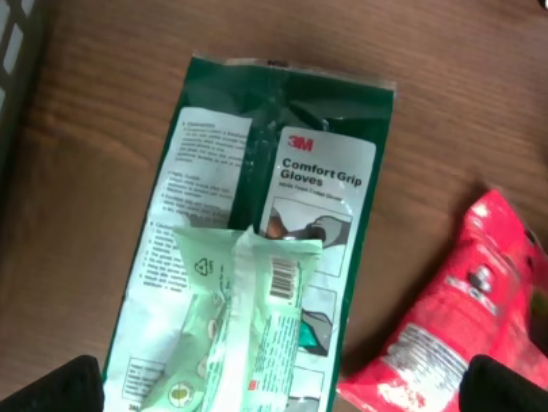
If the gripper were to line up with the light green packet at (x=249, y=271), would it shift left or right?
left
distance from fingertips to the green glove pack at (x=269, y=168)? Round it.
19 cm
Estimate how much forward motion is left before the fingertips draw even with the light green packet at (x=249, y=271). Round it.
12 cm
